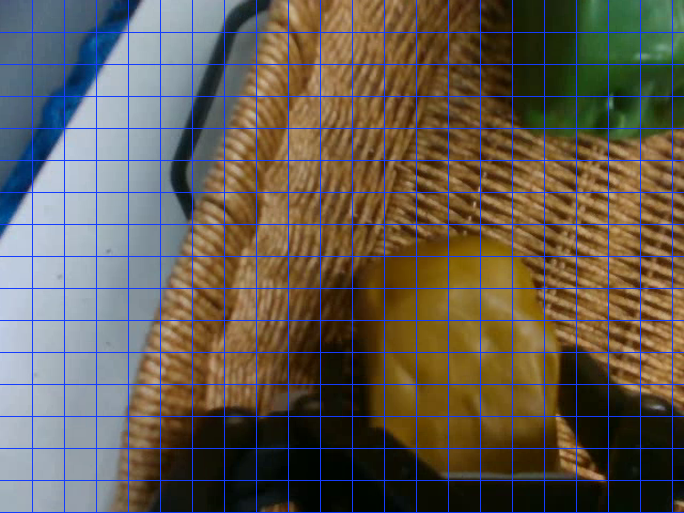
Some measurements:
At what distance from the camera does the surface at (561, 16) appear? It's roughly 17.3 centimeters from the lens.
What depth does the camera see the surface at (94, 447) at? 22.2 centimeters from the camera.
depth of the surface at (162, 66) The depth is 23.5 centimeters.
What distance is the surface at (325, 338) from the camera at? Close to 21.1 centimeters.
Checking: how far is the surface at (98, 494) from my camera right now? Somewhere near 22.1 centimeters.
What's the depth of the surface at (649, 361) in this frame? Estimated at 21.4 centimeters.
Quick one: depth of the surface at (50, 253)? Depth: 22.8 centimeters.
